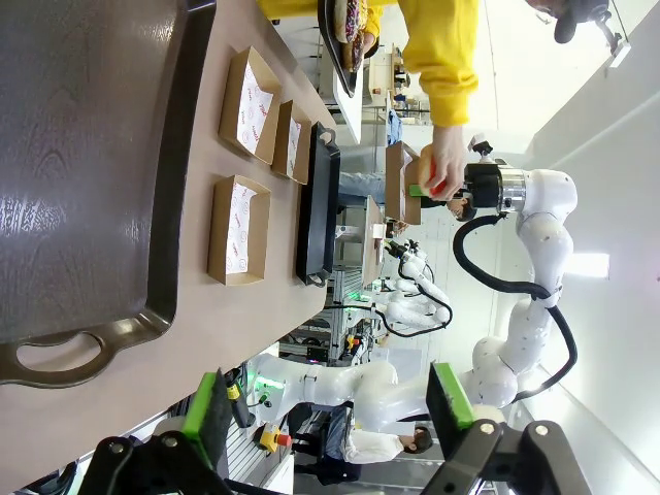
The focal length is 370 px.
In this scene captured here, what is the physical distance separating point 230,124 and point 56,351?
1.154ft

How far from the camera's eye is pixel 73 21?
20.2 centimetres

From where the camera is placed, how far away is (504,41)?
375.9 cm

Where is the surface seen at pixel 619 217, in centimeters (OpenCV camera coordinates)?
(198.3, -24.5, 201.1)

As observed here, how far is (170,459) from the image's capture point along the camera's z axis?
85 mm

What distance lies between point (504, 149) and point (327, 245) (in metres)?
4.019

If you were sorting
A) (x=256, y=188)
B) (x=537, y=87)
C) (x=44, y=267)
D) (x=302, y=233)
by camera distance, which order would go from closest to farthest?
(x=44, y=267) → (x=256, y=188) → (x=302, y=233) → (x=537, y=87)

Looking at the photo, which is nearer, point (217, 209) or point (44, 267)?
point (44, 267)

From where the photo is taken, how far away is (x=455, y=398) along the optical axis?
0.365 ft

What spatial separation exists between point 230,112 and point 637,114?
253.2 centimetres

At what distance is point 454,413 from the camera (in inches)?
4.12

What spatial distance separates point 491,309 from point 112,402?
15.311 feet

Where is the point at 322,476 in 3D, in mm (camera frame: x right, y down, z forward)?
(-64, 1881, 2751)

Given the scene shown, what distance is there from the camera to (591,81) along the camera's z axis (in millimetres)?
2281

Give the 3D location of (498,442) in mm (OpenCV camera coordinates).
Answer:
(48, 54, 89)

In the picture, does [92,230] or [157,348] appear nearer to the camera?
[92,230]

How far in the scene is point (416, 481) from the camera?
3254 mm

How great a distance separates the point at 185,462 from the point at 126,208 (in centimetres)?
28.6

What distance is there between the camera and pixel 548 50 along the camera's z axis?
351.2cm

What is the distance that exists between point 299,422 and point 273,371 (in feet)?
5.495

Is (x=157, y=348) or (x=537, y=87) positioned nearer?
(x=157, y=348)

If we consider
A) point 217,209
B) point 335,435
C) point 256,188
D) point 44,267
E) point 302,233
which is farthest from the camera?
point 335,435

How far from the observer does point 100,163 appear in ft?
0.881
